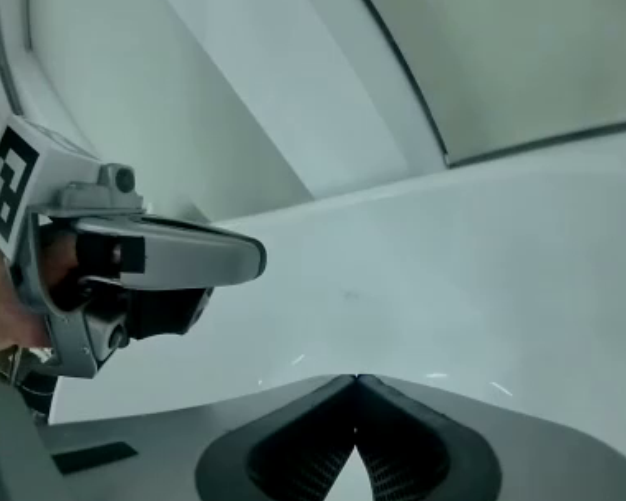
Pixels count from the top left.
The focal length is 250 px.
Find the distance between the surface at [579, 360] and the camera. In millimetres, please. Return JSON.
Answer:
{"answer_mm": 190}
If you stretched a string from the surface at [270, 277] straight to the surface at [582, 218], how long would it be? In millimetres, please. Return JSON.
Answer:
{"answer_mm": 592}
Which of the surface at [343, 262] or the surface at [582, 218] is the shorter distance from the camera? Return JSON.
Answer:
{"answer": "surface at [582, 218]"}
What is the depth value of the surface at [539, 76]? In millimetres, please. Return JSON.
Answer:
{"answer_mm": 245}
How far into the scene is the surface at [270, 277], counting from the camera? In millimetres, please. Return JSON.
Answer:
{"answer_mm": 613}
